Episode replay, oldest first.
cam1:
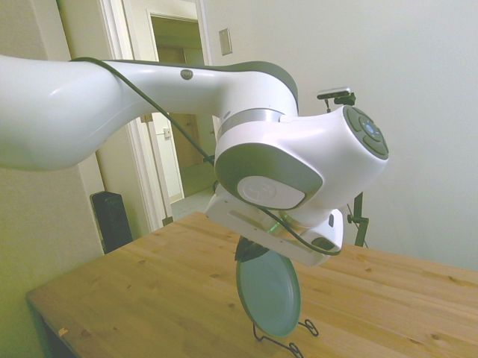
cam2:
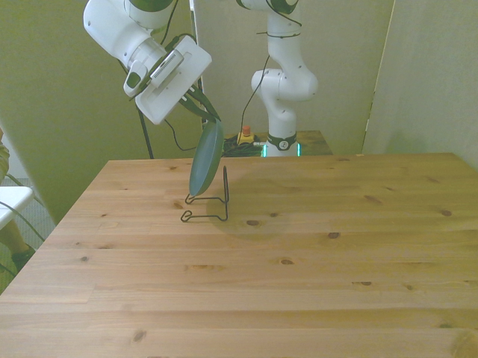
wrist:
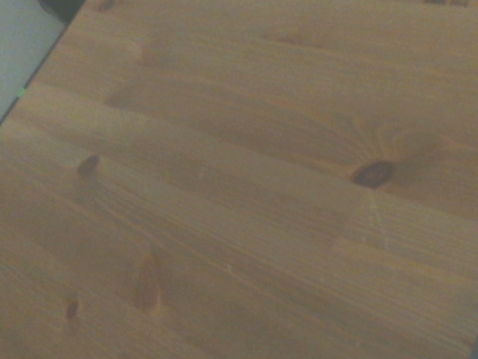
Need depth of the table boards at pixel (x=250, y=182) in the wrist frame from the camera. The depth is 0.573 m.
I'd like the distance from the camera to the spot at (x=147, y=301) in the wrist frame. The camera is 0.571 m from the spot at (x=147, y=301) in the wrist frame.
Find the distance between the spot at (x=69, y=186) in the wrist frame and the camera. About 0.715 m.
